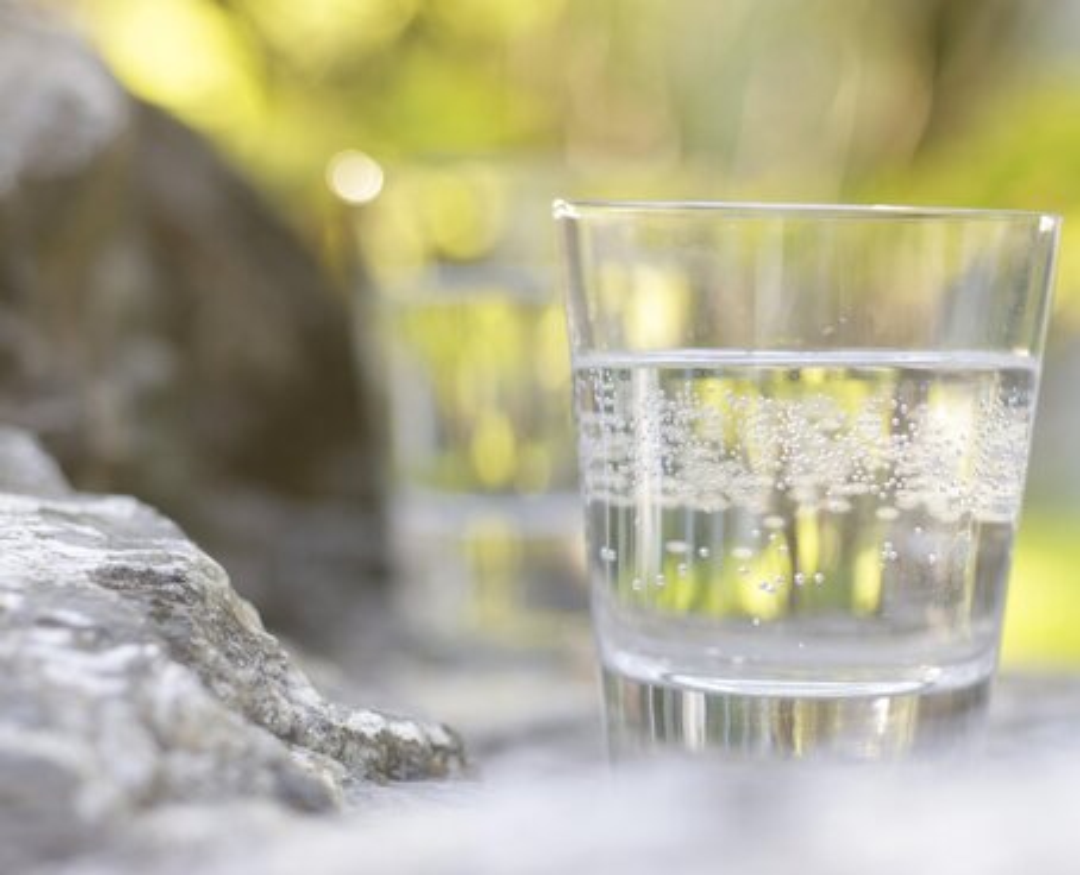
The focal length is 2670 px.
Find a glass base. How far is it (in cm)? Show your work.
Pixel: (793, 721)
Edges: (607, 721), (983, 726)
Apparent span = sqrt((983 - 607)^2 + (726 - 721)^2) = 376 px
Physical span: about 6.2 cm
Distance from the camera = focal length * physical span / apparent span = 2670 * 6.2 / 376 = 44.0 cm
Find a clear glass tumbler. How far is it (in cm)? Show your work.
Pixel: (802, 464)
Edges: (783, 754), (817, 208)
Apparent span = sqrt((817 - 783)^2 + (754 - 208)^2) = 547 px
Physical span: about 9.1 cm
Distance from the camera = focal length * physical span / apparent span = 2670 * 9.1 / 547 = 44.4 cm
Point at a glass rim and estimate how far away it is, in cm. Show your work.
Pixel: (790, 208)
Edges: (553, 208), (1057, 217)
Apparent span = sqrt((1057 - 553)^2 + (217 - 208)^2) = 504 px
Physical span: about 8.9 cm
Distance from the camera = focal length * physical span / apparent span = 2670 * 8.9 / 504 = 47.1 cm
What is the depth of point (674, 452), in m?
0.446
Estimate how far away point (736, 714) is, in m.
0.437
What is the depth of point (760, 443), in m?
0.440
